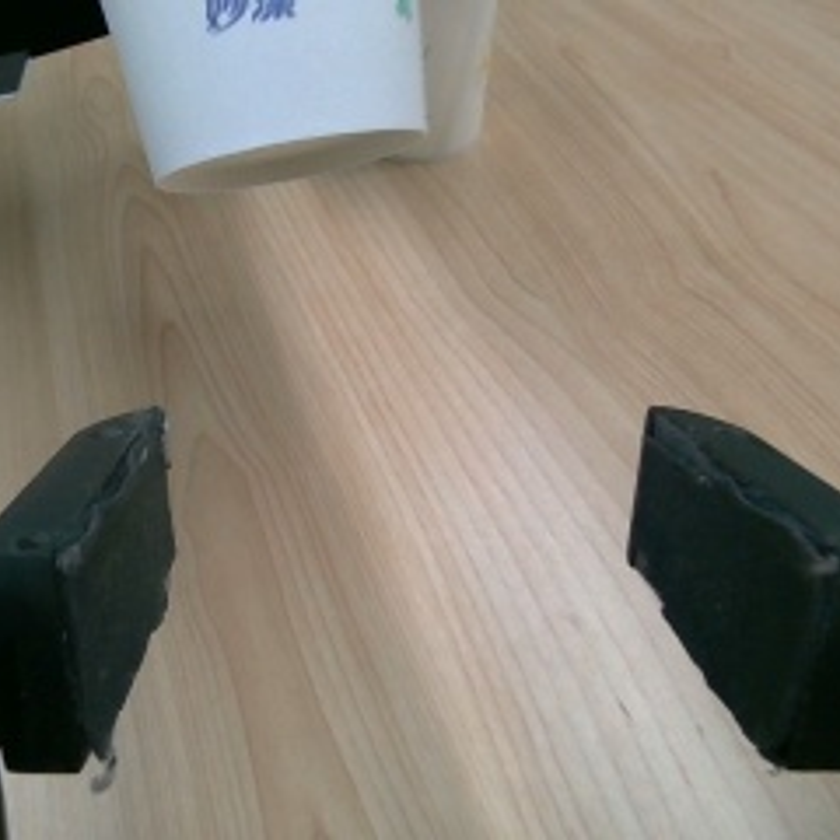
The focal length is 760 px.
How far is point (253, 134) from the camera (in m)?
0.121
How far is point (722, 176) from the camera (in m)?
0.301
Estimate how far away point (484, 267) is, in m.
0.288
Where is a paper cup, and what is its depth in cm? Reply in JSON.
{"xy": [274, 82], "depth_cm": 11.8}
